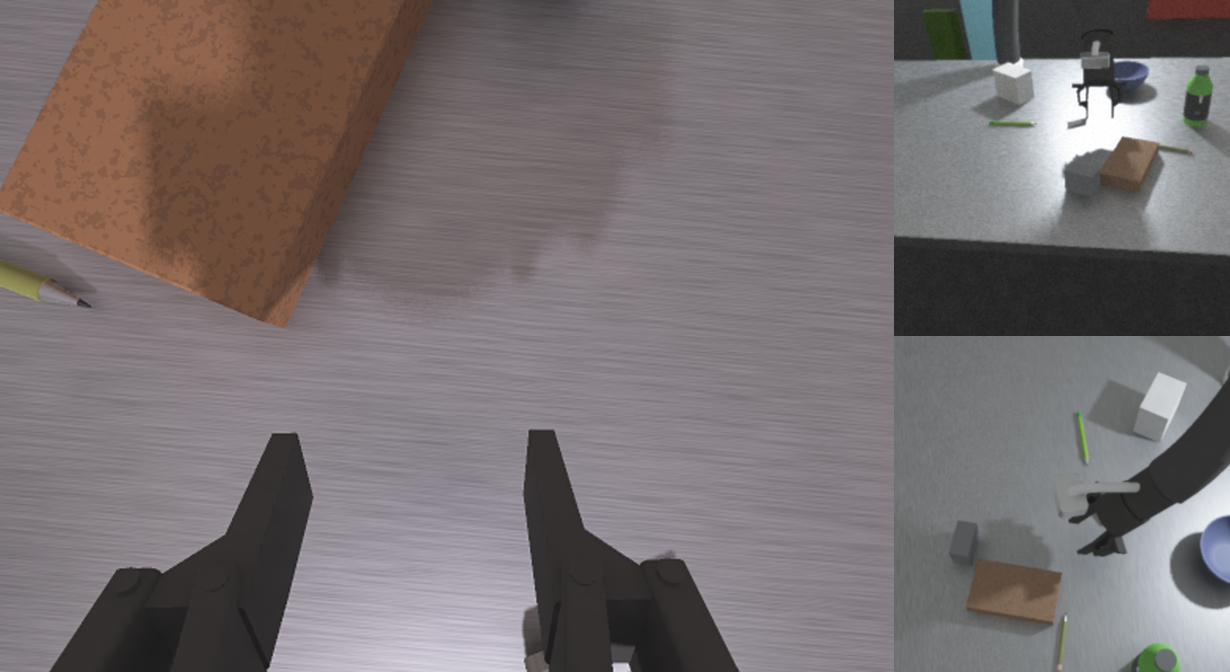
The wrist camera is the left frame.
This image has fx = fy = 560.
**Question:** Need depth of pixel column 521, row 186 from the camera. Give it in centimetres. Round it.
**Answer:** ~19 cm

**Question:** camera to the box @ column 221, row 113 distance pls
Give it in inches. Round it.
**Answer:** ~7 in

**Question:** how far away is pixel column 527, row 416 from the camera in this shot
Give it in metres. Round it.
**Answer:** ~0.19 m

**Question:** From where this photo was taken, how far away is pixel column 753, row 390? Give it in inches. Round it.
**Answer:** ~7 in

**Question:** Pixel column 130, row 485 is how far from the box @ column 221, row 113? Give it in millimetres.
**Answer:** ~122 mm

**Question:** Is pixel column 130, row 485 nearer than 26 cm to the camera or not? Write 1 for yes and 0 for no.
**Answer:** 1

